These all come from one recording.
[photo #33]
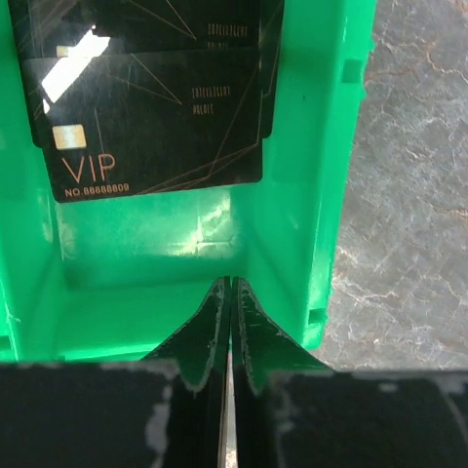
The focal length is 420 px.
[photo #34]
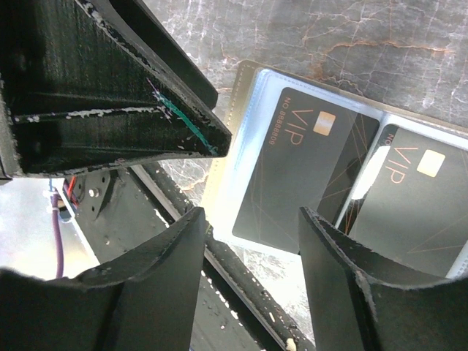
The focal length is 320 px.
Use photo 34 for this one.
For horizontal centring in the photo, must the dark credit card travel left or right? left
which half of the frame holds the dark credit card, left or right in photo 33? left
